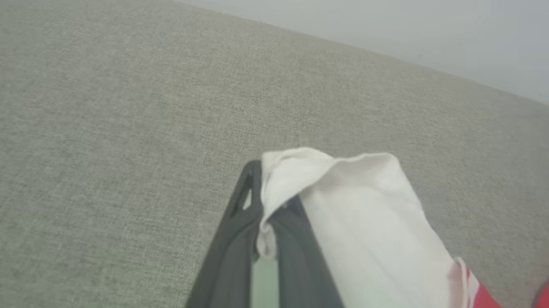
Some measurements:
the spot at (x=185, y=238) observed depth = 15.8 cm.
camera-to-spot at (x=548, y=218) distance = 22.5 cm.
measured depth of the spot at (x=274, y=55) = 30.4 cm.
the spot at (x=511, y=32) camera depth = 51.0 cm.
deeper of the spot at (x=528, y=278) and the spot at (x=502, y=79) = The spot at (x=502, y=79).
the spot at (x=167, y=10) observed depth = 33.1 cm.
